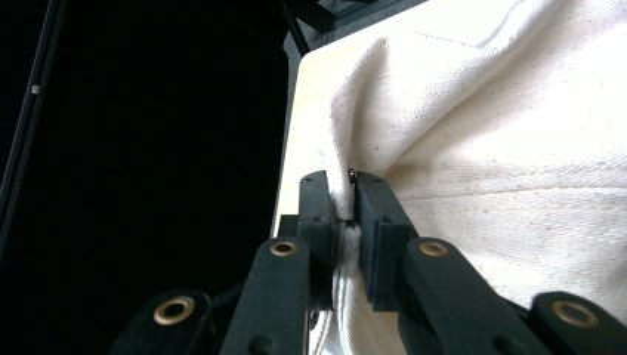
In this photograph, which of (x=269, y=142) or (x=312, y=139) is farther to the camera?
(x=269, y=142)

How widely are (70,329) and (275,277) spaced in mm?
1160

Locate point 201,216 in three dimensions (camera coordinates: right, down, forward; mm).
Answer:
(-396, 137, 1151)

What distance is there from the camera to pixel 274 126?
53.51 inches

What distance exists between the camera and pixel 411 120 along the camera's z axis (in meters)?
0.12

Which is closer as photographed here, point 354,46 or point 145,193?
point 354,46

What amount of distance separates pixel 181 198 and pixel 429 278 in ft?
3.76

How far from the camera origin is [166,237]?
1073 mm

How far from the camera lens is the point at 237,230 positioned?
1.23 meters

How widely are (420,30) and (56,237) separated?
103.9cm

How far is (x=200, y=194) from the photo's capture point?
1147 mm

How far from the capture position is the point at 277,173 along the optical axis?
53.54 inches

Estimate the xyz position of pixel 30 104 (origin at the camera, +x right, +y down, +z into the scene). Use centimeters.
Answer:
(-75.2, -19.8, 85.0)

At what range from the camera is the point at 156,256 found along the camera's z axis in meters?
1.05

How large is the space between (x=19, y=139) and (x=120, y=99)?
0.885 ft

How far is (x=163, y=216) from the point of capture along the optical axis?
1.07m

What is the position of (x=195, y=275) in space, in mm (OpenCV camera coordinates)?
(-411, 345, 1132)

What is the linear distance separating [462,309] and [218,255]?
1219mm

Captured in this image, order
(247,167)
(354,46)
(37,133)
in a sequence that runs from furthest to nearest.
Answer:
1. (247,167)
2. (37,133)
3. (354,46)

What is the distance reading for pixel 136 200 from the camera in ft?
3.33

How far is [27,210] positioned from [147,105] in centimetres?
43.4

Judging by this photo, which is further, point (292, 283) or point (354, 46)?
point (354, 46)

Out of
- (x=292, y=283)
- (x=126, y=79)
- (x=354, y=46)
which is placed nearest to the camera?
(x=292, y=283)
